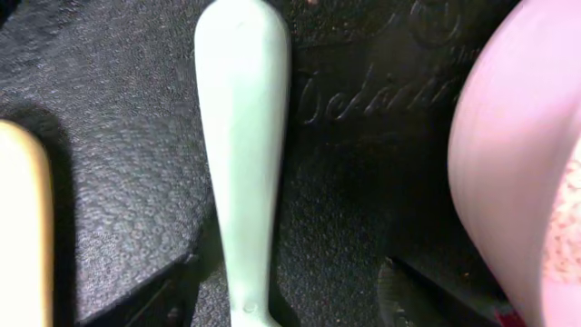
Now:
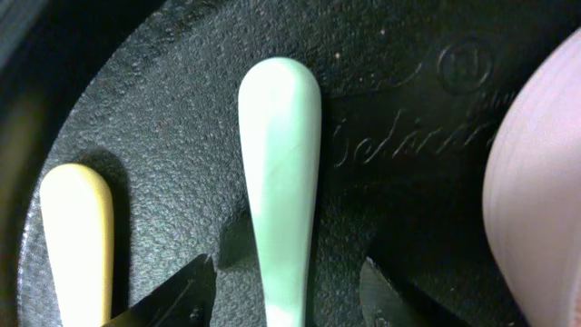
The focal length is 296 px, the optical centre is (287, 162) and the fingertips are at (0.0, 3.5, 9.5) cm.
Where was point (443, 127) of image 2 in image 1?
[413, 82]
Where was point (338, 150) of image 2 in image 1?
[308, 104]
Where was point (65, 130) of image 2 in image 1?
out of view
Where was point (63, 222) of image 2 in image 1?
out of view
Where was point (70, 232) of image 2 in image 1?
out of view
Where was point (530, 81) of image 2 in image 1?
[495, 36]
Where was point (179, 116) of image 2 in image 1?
[129, 64]
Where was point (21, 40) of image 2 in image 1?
out of view
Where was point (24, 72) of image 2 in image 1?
out of view
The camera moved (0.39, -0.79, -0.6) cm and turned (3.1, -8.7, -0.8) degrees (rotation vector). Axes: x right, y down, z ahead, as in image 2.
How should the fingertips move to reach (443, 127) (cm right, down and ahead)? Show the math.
Same point in image 1: (413, 82)
Lens distortion: small
With the camera's turn undone = (413, 82) rotated by (-3.1, 8.7, 0.8) degrees = (469, 95)
Disparity in y = 95 - 127 = -32 px
Pixels from centre = 95 - 162 = -67 px
Depth = (focal length · move down - pixels from centre · move ahead) / disparity = (296 · (-0.79) - (-67) · (-0.6)) / (-32) = (-233.84 - 40.2) / (-32) = -274.04 / (-32) = 8.6 cm
Right of the camera = (x - centre x) · depth / focal length = (443 - 287) · 8.6 / 296 = 4.5 cm
Down from the camera = (y - centre y) · depth / focal length = (127 - 162) · 8.6 / 296 = -1.0 cm
Offset = (right, down, depth) - fingertips = (4.5, -1.0, 8.6) - (0.0, 3.5, 9.5) = (4.5, -4.5, -0.9) cm
Between the fingers? no
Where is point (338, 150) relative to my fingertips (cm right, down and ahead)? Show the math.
Same point in image 1: (308, 104)
Lens distortion: small
With the camera's turn undone = (308, 104) rotated by (-3.1, 8.7, 0.8) degrees = (354, 120)
Disparity in y = 120 - 150 = -30 px
Pixels from centre = 120 - 162 = -42 px
Depth = (focal length · move down - pixels from centre · move ahead) / disparity = (296 · (-0.79) - (-42) · (-0.6)) / (-30) = (-233.84 - 25.2) / (-30) = -259.04 / (-30) = 8.6 cm
Right of the camera = (x - centre x) · depth / focal length = (338 - 287) · 8.6 / 296 = 1.5 cm
Down from the camera = (y - centre y) · depth / focal length = (150 - 162) · 8.6 / 296 = -0.3 cm
Offset = (right, down, depth) - fingertips = (1.5, -0.3, 8.6) - (0.0, 3.5, 9.5) = (1.5, -3.8, -0.9) cm
Between the fingers? no
